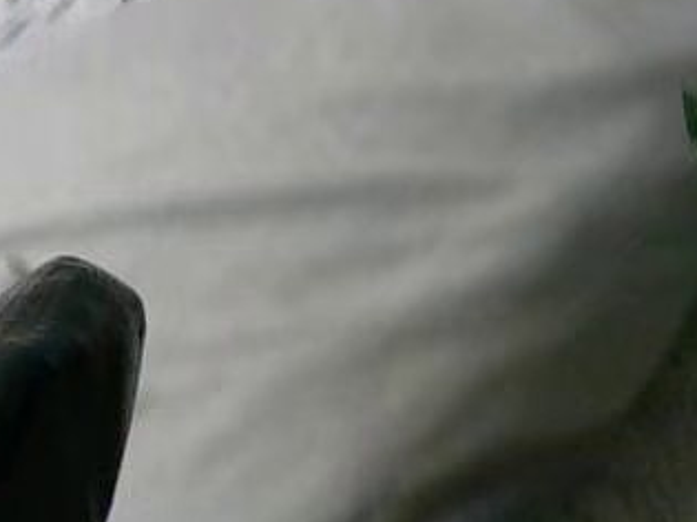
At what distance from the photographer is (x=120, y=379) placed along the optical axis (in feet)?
0.30

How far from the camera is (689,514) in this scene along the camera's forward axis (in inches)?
16.11

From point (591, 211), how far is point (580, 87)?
5.6 centimetres

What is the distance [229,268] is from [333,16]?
135 mm

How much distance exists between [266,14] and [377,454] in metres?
0.21

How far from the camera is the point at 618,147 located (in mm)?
352

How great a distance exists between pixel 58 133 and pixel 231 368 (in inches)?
5.28

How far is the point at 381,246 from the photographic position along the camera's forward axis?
1.026 feet

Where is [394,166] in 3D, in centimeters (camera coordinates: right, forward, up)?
(1.7, 32.9, 3.4)

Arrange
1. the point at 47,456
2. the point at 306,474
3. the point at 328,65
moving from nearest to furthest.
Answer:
the point at 47,456, the point at 306,474, the point at 328,65

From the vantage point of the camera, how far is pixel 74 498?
0.08 m

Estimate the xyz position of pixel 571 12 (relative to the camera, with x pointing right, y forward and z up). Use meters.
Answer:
(0.096, 0.387, 0.106)

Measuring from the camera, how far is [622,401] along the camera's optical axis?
1.216ft

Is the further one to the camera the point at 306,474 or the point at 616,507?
the point at 616,507

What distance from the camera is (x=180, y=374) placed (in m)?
0.29

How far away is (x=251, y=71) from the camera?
364 millimetres

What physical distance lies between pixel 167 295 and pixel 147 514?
2.87 inches

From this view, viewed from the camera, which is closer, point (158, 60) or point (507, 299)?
point (507, 299)

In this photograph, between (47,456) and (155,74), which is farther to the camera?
(155,74)

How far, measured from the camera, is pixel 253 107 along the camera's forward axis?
0.35m

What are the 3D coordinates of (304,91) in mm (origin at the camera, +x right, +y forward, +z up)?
(-17, 352, 65)

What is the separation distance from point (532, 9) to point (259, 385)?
20.6 centimetres

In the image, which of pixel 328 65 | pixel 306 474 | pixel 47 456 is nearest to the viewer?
pixel 47 456
